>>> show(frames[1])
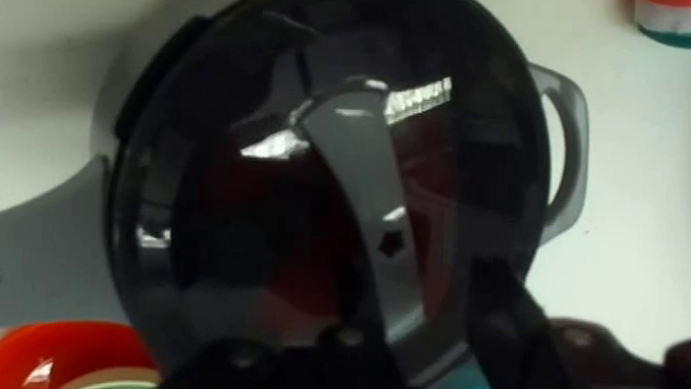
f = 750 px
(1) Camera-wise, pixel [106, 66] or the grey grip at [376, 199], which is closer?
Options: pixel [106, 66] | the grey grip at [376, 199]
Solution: the grey grip at [376, 199]
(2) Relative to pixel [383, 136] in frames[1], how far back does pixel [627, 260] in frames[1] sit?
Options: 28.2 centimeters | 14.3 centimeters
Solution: 14.3 centimeters
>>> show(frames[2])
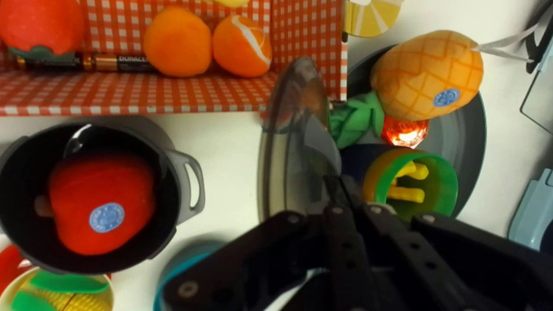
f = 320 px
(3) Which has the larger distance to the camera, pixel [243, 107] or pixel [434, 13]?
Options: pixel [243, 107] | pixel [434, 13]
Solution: pixel [434, 13]
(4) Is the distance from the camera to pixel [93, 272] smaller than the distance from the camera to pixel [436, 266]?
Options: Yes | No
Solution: No
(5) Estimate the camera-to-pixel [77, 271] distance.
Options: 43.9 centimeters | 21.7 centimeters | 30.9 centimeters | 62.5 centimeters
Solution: 21.7 centimeters
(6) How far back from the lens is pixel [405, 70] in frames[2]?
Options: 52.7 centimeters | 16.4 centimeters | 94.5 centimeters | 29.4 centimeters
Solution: 29.4 centimeters
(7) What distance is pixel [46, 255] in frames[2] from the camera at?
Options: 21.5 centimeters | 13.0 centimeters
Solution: 21.5 centimeters
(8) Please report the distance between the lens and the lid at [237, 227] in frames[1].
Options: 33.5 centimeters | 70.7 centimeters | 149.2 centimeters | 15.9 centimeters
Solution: 15.9 centimeters
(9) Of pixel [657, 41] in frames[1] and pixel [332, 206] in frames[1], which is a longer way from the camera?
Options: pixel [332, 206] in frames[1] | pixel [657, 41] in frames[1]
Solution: pixel [657, 41] in frames[1]
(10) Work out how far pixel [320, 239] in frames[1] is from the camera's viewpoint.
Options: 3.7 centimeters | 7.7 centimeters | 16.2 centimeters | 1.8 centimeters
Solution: 16.2 centimeters
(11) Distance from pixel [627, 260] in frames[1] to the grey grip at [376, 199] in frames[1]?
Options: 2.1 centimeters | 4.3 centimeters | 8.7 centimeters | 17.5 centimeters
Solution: 17.5 centimeters
